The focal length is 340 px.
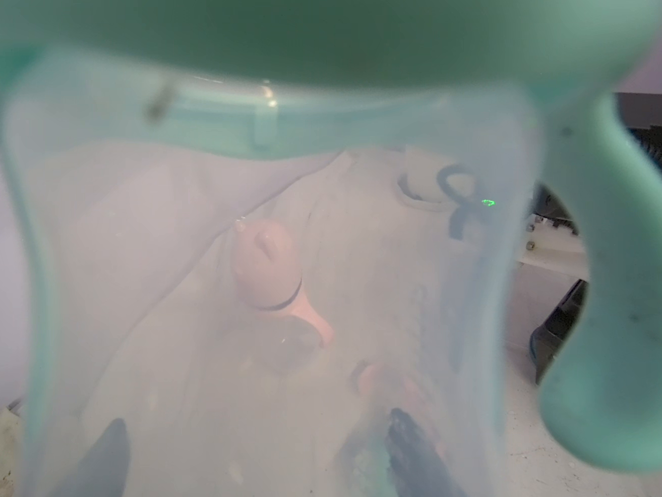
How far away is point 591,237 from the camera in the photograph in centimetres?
8.1

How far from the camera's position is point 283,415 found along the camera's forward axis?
20.5cm

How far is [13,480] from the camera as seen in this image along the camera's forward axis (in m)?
0.33

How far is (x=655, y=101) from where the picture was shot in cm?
22.9

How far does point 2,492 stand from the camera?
321mm

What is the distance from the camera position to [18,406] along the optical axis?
1.338 ft

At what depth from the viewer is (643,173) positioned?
0.08 meters
